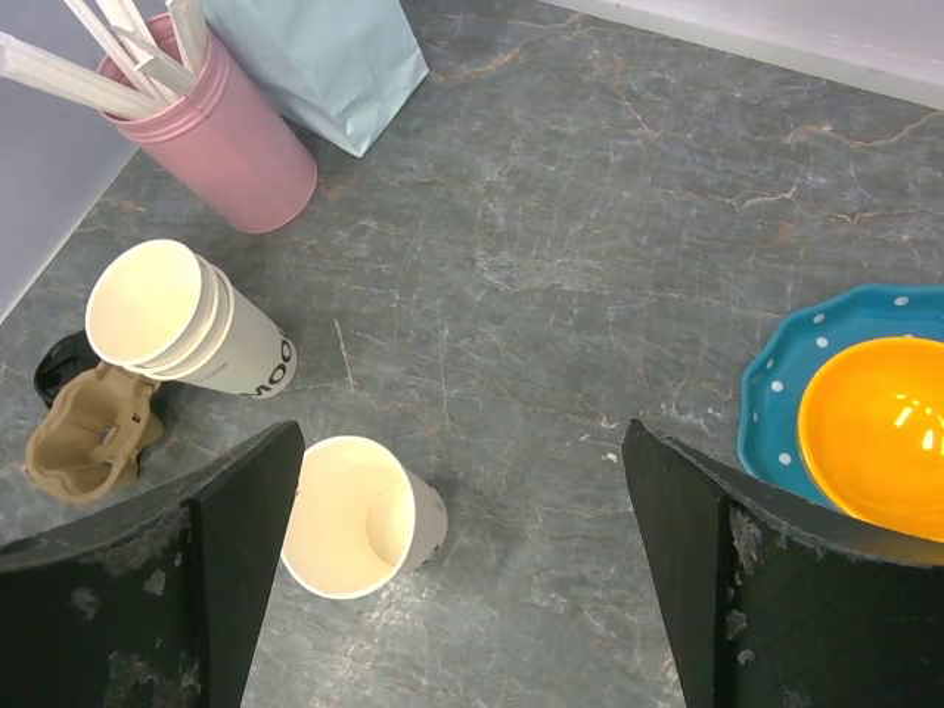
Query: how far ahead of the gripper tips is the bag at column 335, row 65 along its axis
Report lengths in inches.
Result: About 16.1 inches
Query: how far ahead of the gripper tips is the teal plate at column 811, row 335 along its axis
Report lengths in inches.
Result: About 7.0 inches
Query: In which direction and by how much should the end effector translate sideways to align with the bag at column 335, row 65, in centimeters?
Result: 10.5 centimeters to the left
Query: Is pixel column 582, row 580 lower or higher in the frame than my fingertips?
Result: Lower
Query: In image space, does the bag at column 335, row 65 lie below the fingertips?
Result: No
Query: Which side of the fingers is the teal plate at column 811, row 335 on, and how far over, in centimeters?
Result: 23.5 centimeters to the right
